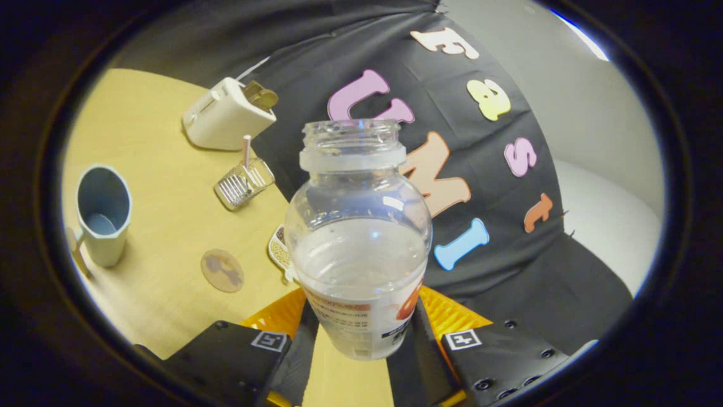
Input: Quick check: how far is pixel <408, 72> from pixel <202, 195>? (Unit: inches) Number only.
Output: 35.3
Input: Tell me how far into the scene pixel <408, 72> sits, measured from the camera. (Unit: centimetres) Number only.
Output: 69.9
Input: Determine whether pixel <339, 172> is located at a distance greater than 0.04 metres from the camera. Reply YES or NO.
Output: YES
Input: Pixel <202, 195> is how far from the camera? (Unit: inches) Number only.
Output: 11.8
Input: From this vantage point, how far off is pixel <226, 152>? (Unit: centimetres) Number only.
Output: 45.4
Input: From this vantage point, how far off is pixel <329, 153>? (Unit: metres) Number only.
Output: 0.073
